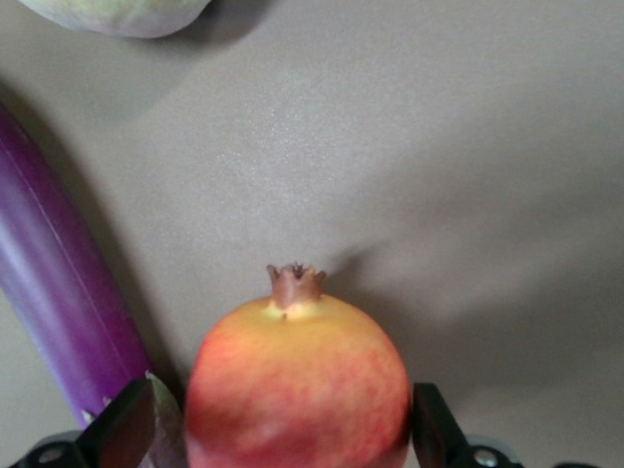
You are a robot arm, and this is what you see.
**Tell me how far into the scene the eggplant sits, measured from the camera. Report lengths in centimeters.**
17.6 cm

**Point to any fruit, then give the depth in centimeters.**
[289, 406], 12.3 cm

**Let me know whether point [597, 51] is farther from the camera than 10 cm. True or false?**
True

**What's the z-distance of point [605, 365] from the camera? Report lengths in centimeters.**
16.0 cm

